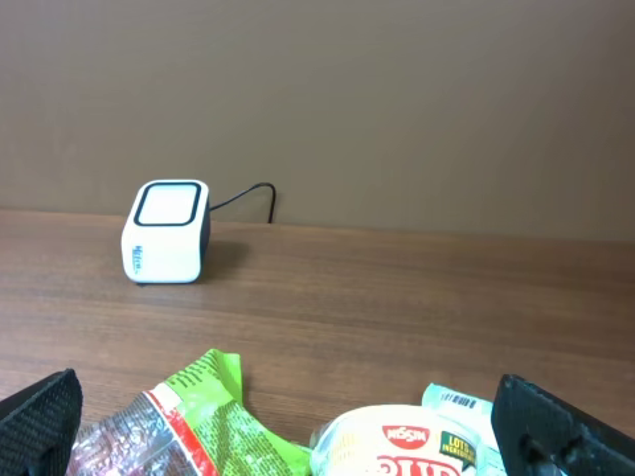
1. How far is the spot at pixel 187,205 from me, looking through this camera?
About 503 millimeters from the camera.
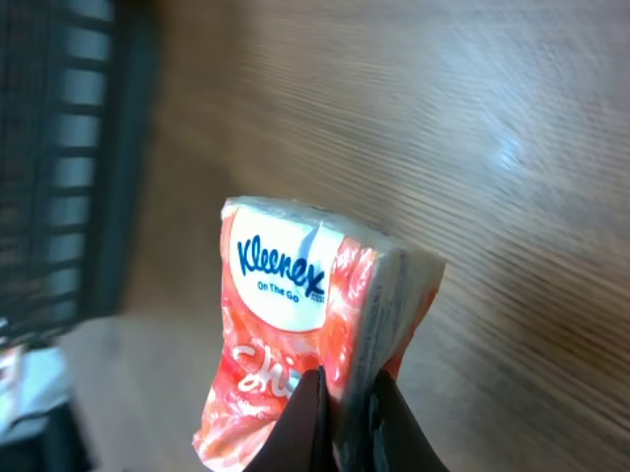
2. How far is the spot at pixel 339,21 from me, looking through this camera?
About 216 millimeters from the camera.
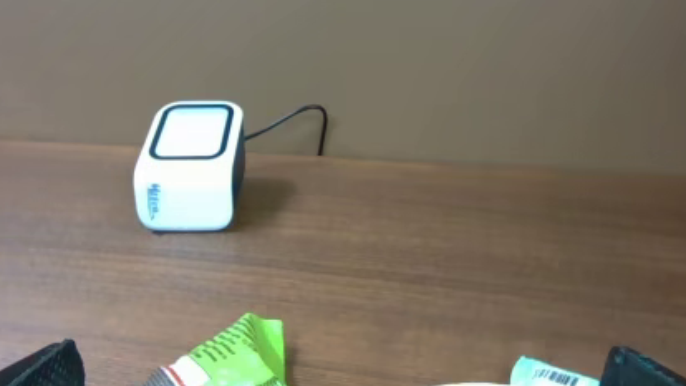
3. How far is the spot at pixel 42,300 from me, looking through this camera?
About 409 millimeters from the camera.
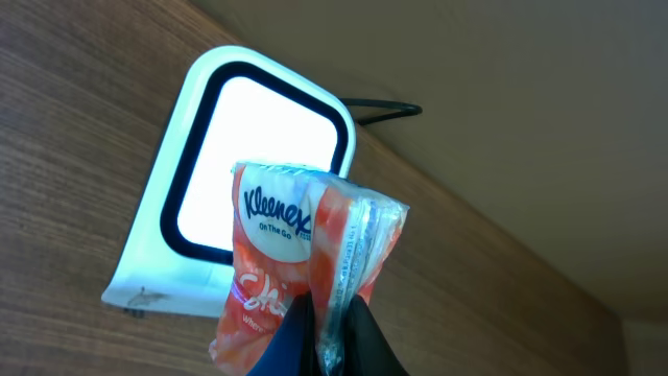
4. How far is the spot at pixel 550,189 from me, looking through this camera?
About 335 millimeters from the camera.
